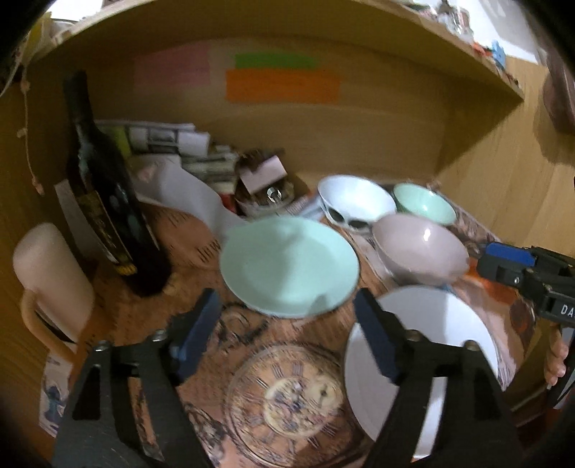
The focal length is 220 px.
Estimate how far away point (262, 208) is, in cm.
35.3
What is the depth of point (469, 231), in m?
0.39
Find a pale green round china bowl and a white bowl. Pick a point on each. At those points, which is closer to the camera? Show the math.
Pale green round china bowl: at (290, 267), depth ≈ 29.7 cm
White bowl: at (354, 202), depth ≈ 42.2 cm
Compare the depths: 29.7 < 42.2
Closer: pale green round china bowl
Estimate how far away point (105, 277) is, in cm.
22.4
